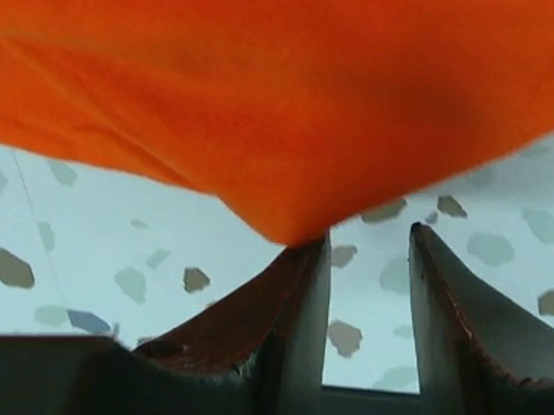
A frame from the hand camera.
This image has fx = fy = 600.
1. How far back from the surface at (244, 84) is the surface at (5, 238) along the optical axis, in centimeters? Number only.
6.3
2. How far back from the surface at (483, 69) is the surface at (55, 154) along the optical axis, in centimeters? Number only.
4.0
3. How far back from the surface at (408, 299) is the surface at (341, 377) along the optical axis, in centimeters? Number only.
3.5
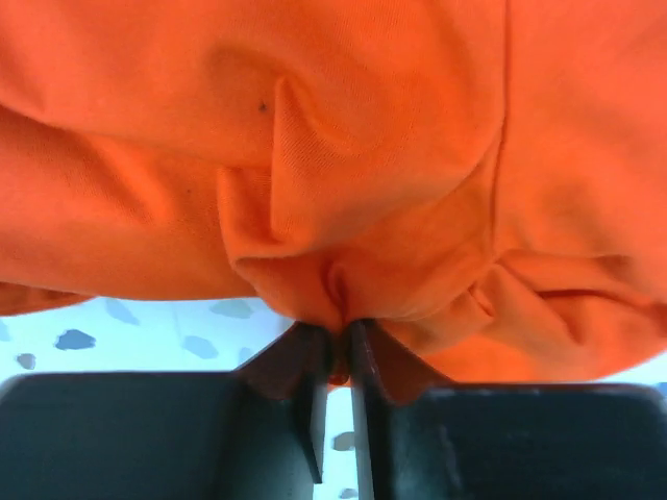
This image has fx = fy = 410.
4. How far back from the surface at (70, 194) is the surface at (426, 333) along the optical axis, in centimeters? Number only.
2.5
